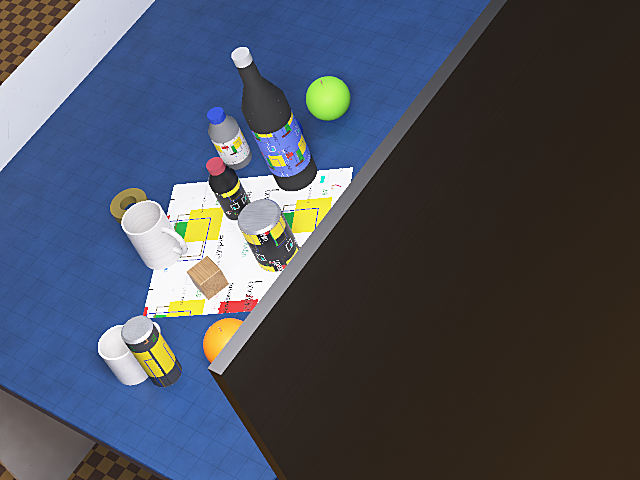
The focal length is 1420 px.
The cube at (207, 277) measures 0.05 metres across.
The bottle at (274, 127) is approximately 0.07 metres in width.
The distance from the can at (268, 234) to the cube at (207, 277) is 0.14 metres.
